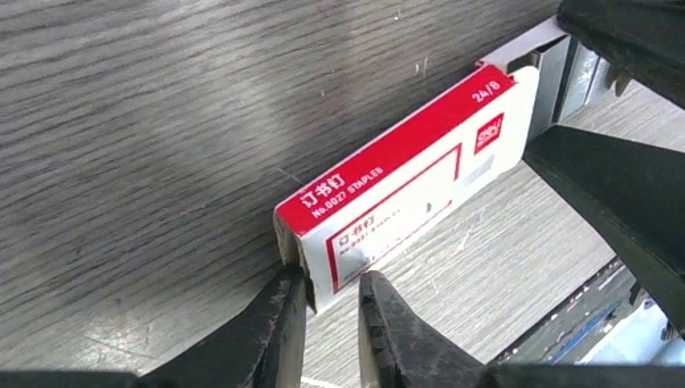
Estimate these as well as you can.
What's the distance from my viewpoint to point (94,179)? -> 3.9 inches
More than 15 inches between the camera and point (599,102)? -> no
i need the depth for point (196,348) -> 3.5 inches
Tell me the depth offset from point (163,50) to point (524,49). -> 2.2 inches
camera to point (530,53) distance pls -> 6.0 inches
Distance of point (313,318) from camera < 20 inches? -> yes
Straight-line distance, point (163,50) to point (599,102)? -> 7.2 inches
